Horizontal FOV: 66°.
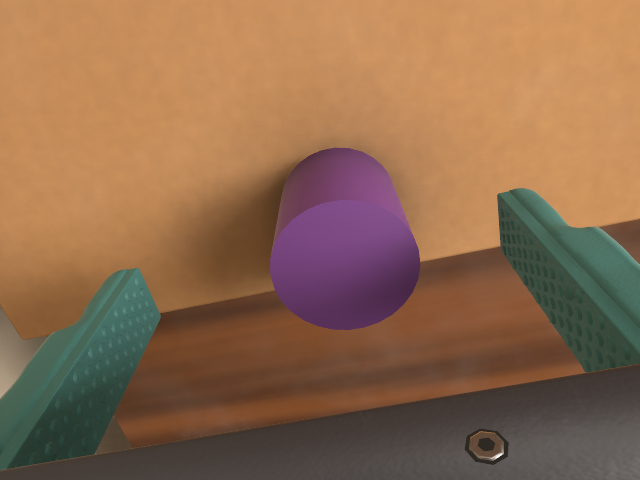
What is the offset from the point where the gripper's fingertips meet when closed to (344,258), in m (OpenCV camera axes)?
(0.008, -0.001, -0.013)

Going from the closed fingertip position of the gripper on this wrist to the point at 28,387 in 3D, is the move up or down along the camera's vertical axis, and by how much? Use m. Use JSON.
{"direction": "down", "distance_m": 0.027}

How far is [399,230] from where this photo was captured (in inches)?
5.39

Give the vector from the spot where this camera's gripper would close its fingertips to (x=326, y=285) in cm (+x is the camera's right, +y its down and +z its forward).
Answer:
(0.2, 0.8, -0.9)

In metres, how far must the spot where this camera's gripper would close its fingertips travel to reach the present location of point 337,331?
0.152

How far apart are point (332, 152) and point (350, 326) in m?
0.062

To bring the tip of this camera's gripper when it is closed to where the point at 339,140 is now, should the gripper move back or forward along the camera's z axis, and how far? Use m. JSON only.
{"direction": "forward", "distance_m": 0.024}

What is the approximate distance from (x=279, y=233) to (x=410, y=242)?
0.123 feet

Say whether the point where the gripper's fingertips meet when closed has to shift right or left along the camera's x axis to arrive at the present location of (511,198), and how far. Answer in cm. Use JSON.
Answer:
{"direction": "right", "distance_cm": 5.4}

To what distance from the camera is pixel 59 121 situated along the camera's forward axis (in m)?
0.173

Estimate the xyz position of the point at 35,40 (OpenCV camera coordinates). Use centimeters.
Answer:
(-9.4, -6.6, 16.1)

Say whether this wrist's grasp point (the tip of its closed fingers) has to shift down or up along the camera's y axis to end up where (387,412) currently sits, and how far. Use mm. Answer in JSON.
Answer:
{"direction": "down", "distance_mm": 16}

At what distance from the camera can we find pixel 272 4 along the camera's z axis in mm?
156

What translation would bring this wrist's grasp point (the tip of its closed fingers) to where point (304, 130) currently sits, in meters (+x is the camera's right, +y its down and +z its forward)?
(-0.005, -0.045, 0.022)

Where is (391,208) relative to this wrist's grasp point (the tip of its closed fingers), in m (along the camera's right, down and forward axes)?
(0.021, -0.015, -0.014)

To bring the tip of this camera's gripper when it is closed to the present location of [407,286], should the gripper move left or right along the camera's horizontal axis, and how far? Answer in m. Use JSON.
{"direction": "right", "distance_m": 0.027}

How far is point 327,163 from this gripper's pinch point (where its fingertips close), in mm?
33

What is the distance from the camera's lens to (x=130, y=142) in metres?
0.176

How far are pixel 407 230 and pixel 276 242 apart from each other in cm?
3.7

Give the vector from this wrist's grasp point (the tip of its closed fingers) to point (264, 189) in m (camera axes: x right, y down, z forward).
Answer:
(-0.020, -0.025, 0.032)
